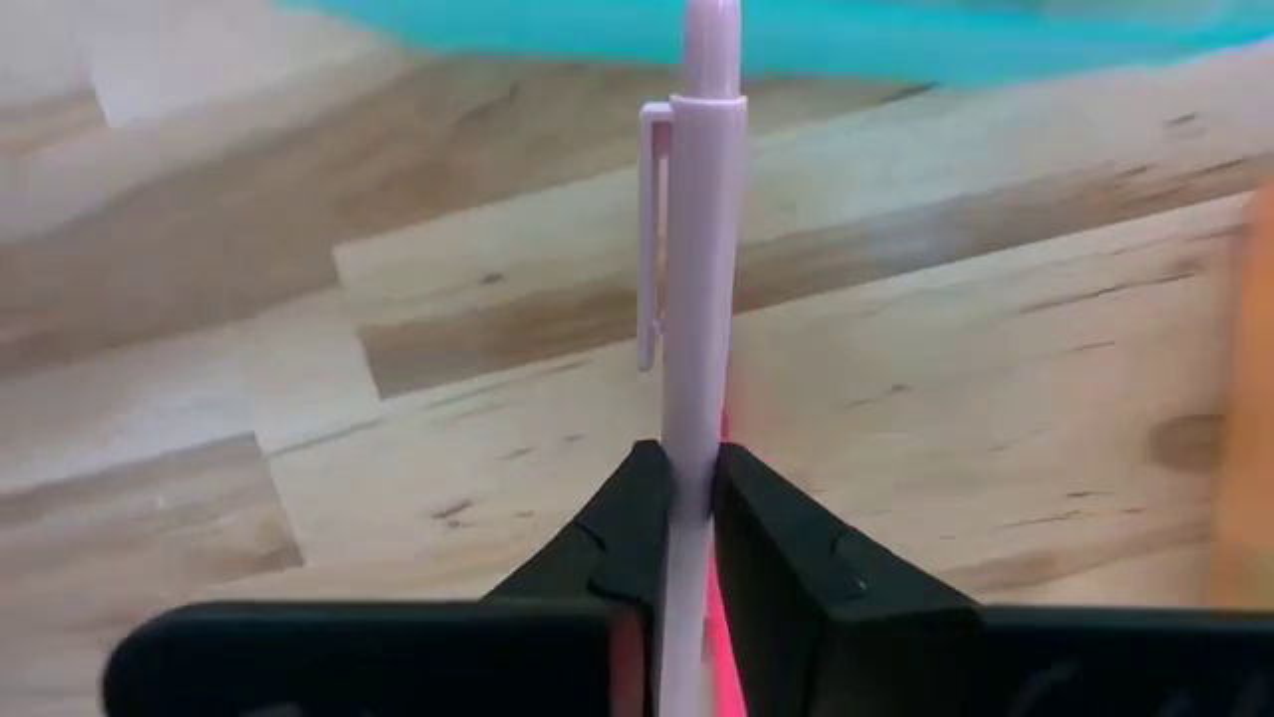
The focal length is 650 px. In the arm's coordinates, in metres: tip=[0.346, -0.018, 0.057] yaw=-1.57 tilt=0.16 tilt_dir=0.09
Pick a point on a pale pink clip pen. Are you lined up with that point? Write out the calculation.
Pale pink clip pen: at (695, 299)
Where the gripper would land: (683, 384)
Offset right in the image: about -0.002 m
Offset up in the image: about 0.031 m
Image right, in the arm's axes = (cos(yaw), sin(yaw)) = (cos(-1.57), sin(-1.57)) = (0.001, -1.000)
Image up, in the arm's axes = (-sin(yaw), cos(yaw)) = (1.000, 0.001)
Move = offset right * image right + offset up * image up = -0.002 * (0.001, -1.000) + 0.031 * (1.000, 0.001) = (0.031, 0.002) m
Goal = tip + move = (0.346, -0.018) + (0.031, 0.002) = (0.377, -0.016) m
Distance to move = sqrt(0.031^2 + 0.002^2) = 0.031 m
Lined up (within 0.02 m)? 0.031 >= 0.02, so no
